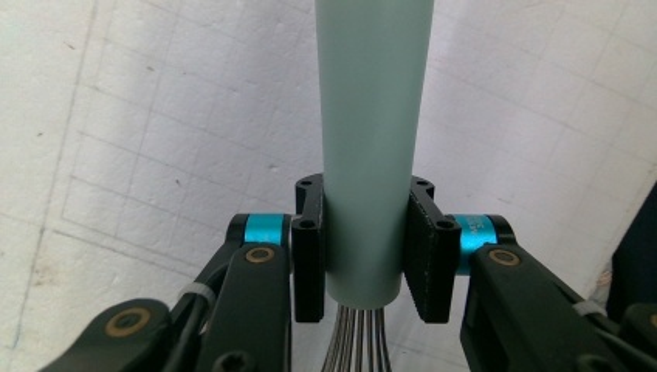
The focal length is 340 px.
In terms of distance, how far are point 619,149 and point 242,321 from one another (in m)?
0.17

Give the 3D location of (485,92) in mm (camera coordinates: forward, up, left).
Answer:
(140, 39, -66)

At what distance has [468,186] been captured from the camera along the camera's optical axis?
14.8 centimetres

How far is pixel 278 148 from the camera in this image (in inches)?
5.59

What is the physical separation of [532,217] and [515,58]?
0.231 feet

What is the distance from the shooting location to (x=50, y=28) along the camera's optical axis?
0.13 metres

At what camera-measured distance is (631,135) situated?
14.6cm

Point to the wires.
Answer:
(357, 349)

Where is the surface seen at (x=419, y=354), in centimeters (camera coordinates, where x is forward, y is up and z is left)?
(16.3, -8.2, -4.4)

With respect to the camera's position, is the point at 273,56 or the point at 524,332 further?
the point at 273,56

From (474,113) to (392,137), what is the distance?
0.302 ft

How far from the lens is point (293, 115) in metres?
0.14

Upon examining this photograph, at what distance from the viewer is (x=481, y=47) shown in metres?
0.14

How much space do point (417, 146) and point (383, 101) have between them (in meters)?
0.09

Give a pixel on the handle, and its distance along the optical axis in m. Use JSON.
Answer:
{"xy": [375, 117], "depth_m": 0.064}

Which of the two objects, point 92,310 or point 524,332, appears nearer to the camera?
point 524,332

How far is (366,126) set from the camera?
0.07 metres

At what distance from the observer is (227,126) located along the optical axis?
0.14 metres

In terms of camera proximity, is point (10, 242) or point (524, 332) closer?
point (524, 332)
